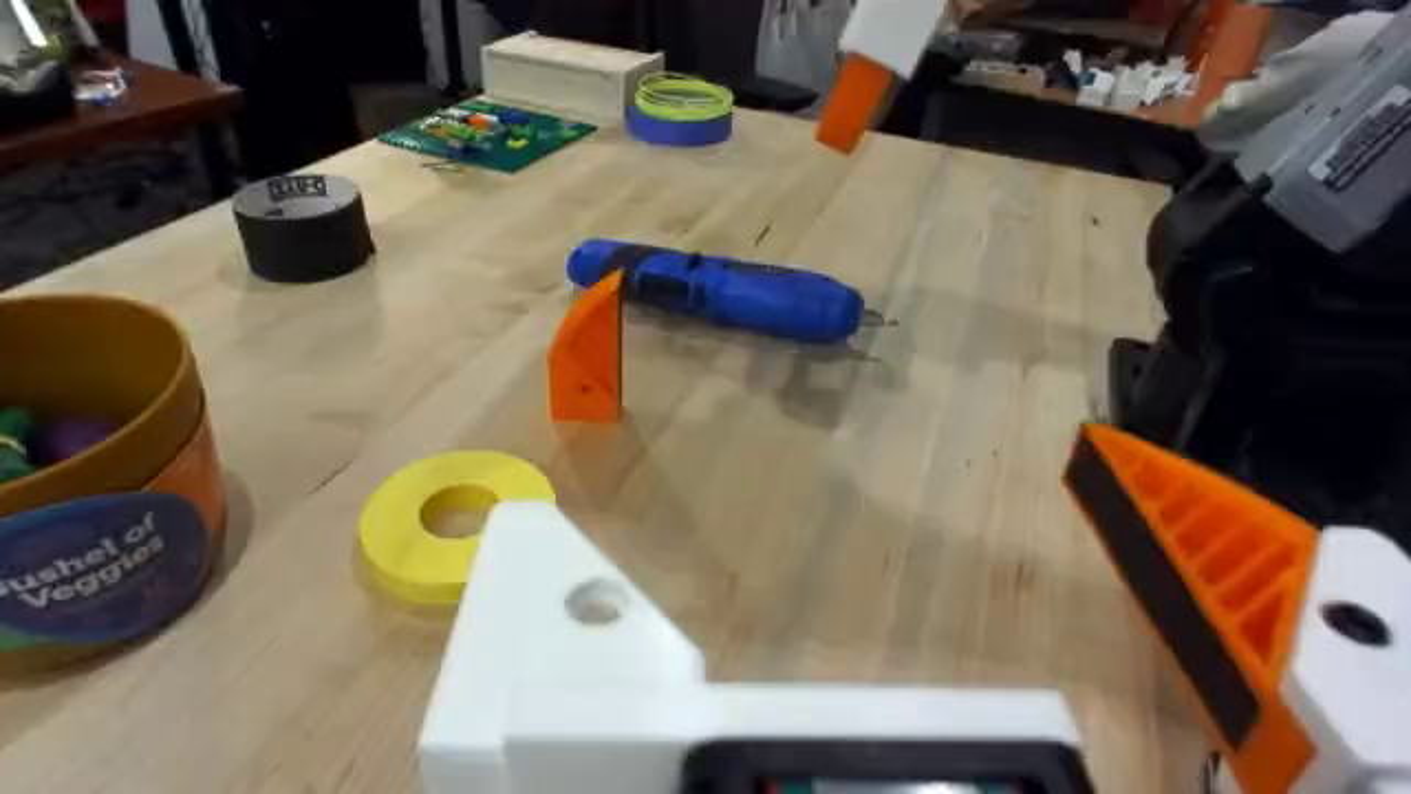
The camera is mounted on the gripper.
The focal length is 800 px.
Q1. need width of the blue screwdriver
Use cm. Roughly is fine. Don't use digits.
A1. four centimetres

Q2. Estimate depth: the black tape roll. Use cm. Roughly is fine. Don't use digits.
A2. fifty-five centimetres

Q3. Figure out the length of the blue screwdriver. Use cm. Roughly is fine. Don't use digits.
A3. twenty-one centimetres

Q4. depth from camera for the bucket
Use cm. Roughly is fine. Don't use digits.
A4. twenty-eight centimetres

